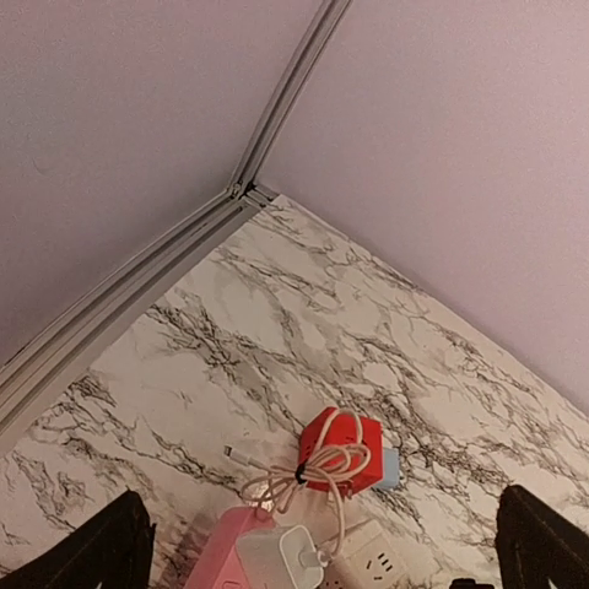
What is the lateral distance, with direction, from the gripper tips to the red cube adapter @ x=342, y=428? 1.9 cm to the right
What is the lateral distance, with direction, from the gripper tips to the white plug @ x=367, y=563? 3.6 cm to the right
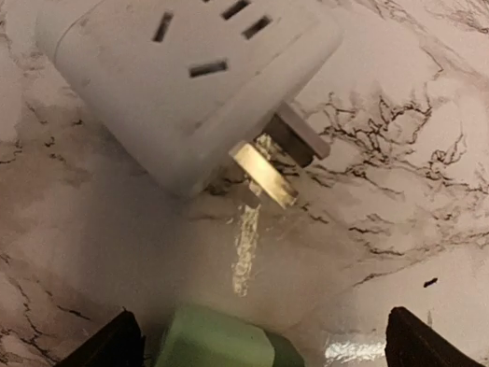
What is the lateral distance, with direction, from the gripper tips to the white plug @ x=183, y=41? 1.6 cm to the left
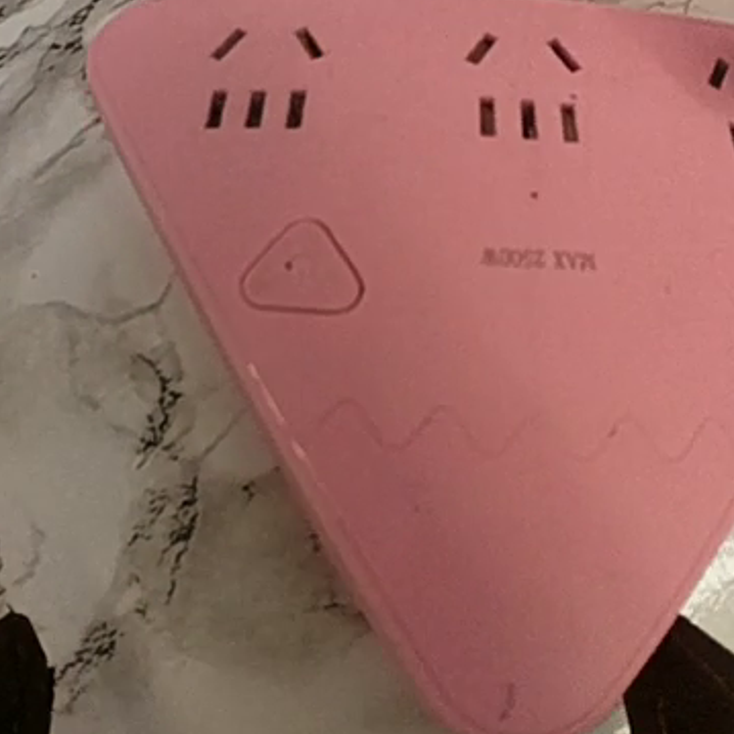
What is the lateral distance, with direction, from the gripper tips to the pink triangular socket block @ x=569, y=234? 3.1 cm to the right
